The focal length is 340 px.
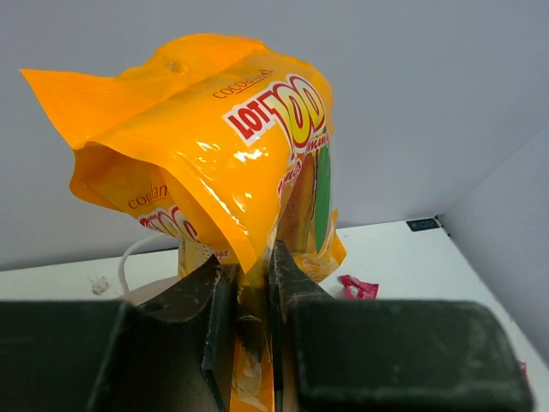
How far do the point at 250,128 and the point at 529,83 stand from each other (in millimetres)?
692

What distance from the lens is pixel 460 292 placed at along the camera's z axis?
77.0 centimetres

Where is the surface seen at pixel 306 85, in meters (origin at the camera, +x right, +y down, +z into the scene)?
(0.017, -0.055, 0.149)

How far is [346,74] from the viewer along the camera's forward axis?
43.9cm

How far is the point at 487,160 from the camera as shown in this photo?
0.771 metres

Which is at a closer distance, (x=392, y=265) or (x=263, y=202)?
(x=263, y=202)

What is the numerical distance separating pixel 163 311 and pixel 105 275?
542mm

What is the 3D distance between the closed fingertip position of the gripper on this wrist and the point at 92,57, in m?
0.285

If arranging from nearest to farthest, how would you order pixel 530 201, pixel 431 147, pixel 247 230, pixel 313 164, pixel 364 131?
pixel 247 230, pixel 313 164, pixel 364 131, pixel 431 147, pixel 530 201

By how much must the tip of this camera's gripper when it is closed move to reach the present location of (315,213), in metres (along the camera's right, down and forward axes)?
(0.029, -0.015, 0.019)

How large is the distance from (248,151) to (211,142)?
1.3 cm

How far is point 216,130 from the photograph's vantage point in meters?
0.106

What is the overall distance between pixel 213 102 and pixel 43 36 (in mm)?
277

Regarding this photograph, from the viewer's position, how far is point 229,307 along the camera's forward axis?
0.325 feet

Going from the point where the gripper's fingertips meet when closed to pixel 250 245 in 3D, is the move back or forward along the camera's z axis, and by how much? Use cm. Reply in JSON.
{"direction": "back", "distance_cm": 4.5}

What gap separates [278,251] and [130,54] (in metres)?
0.299

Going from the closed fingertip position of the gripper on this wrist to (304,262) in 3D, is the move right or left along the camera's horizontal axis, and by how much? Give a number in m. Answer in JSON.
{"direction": "right", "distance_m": 0.025}

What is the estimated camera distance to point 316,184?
0.163 meters

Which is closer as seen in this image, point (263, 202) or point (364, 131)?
point (263, 202)

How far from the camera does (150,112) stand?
0.108 m

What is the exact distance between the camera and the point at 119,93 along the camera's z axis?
0.114 metres

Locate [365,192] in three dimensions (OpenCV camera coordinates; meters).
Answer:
(0.204, -0.035, 0.703)

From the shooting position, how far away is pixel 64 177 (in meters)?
0.417

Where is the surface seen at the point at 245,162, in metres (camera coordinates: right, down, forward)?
(-0.007, -0.015, 0.108)

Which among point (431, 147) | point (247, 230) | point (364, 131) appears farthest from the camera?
point (431, 147)

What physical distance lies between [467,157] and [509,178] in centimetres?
15.8
